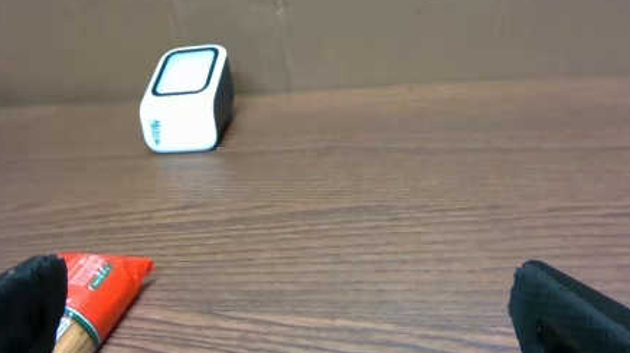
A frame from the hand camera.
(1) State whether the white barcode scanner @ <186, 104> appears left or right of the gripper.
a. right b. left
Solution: b
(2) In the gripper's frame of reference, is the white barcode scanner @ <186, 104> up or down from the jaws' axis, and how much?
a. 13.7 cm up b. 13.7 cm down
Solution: b
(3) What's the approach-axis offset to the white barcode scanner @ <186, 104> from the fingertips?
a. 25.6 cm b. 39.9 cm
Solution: b
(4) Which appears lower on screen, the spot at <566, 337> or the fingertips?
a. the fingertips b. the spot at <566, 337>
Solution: b
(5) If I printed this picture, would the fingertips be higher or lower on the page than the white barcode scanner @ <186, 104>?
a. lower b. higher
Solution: a
